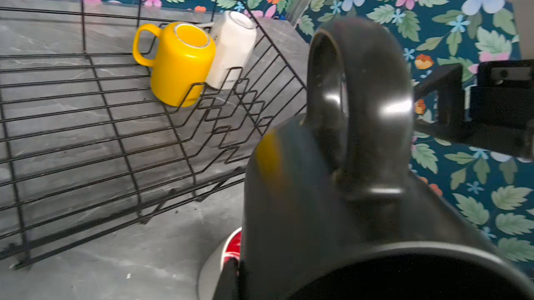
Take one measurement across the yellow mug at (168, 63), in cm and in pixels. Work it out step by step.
Actual span ≈ 10.9 cm
Edge pixels: (156, 96), (183, 23)
Span in pixels = √((183 - 156)² + (96 - 23)²) = 78 px
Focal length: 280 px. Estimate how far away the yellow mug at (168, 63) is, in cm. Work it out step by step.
Depth = focal length · actual span / span in pixels = 280 · 10.9 / 78 = 39.1 cm
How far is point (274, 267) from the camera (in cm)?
6.7
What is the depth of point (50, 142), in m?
0.342
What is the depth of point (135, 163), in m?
0.375
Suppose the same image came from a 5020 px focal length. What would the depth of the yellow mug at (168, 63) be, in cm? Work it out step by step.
Depth = focal length · actual span / span in pixels = 5020 · 10.9 / 78 = 701.5 cm
